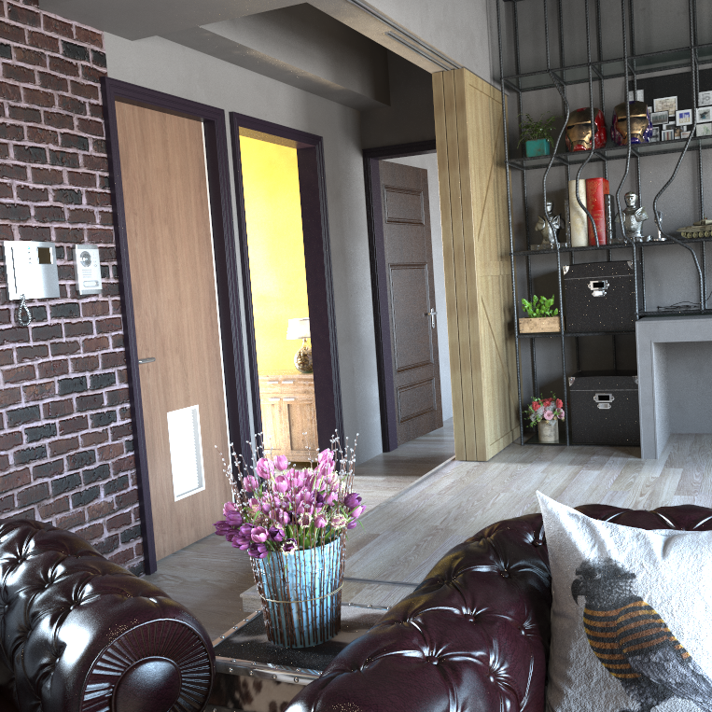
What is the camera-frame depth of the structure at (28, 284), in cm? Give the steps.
Edges: (16, 241), (25, 325)
Physical size across the view ≈ 38.0 cm
Apparent size = √((25 - 16)² + (325 - 241)²) = 84 px
Focal length ≈ 830 px
Depth = focal length × physical size / apparent size = 830 × 38.0 / 84 = 375.5 cm
